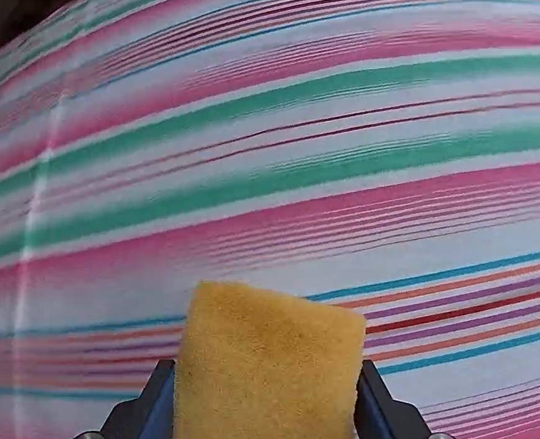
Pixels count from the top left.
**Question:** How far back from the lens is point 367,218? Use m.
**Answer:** About 0.147 m.

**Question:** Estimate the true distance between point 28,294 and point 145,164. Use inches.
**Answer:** 3.7 in or so.

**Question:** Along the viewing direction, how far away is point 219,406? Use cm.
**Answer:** 10.0 cm.

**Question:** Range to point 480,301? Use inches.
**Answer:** The camera is 4.9 in from point 480,301.

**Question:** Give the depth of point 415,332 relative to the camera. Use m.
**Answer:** About 0.126 m.

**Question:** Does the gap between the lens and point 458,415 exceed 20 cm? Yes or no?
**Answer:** no

